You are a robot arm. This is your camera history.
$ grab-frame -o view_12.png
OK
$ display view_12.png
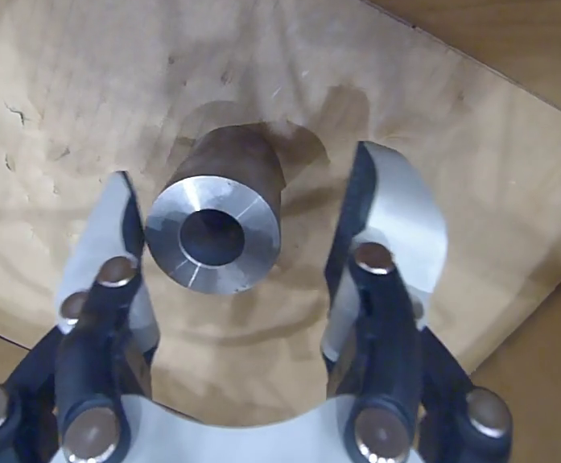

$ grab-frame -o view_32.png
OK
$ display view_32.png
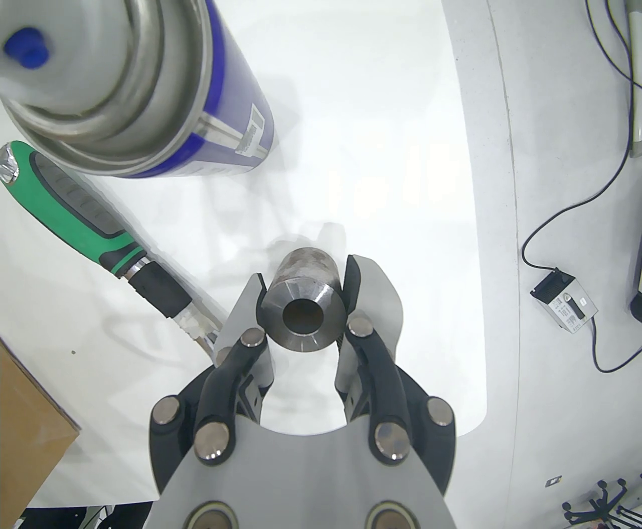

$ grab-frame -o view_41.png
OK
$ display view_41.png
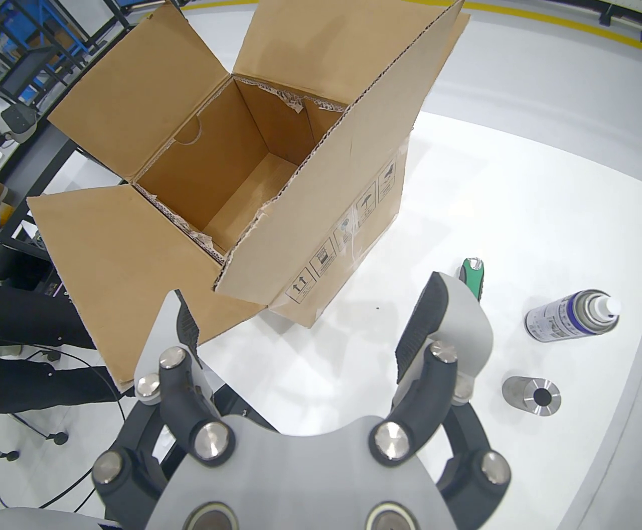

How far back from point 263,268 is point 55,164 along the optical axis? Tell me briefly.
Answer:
402 millimetres.
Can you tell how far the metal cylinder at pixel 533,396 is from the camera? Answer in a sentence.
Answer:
The camera is 237 millimetres from the metal cylinder at pixel 533,396.
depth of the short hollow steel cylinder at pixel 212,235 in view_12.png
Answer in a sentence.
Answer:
The short hollow steel cylinder at pixel 212,235 in view_12.png sits about 110 millimetres away.
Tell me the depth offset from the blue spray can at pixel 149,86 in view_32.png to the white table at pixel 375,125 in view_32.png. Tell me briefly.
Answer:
88 millimetres behind.
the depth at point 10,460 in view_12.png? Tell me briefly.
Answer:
Its depth is about 67 millimetres.
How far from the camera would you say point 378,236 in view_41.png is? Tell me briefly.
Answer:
The camera is 371 millimetres from point 378,236 in view_41.png.
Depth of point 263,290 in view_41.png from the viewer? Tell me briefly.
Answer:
Roughly 184 millimetres from the viewpoint.
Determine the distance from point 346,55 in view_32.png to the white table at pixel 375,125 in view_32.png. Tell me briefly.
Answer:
About 34 millimetres.
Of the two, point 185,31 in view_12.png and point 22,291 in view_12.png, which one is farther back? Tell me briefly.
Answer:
Point 22,291 in view_12.png is more distant.
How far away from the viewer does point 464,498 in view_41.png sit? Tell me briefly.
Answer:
Approximately 58 millimetres.
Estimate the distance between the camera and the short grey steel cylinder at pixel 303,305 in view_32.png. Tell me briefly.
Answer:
That's 99 millimetres.
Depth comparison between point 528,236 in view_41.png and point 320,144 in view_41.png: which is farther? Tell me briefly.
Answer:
Point 528,236 in view_41.png is further.
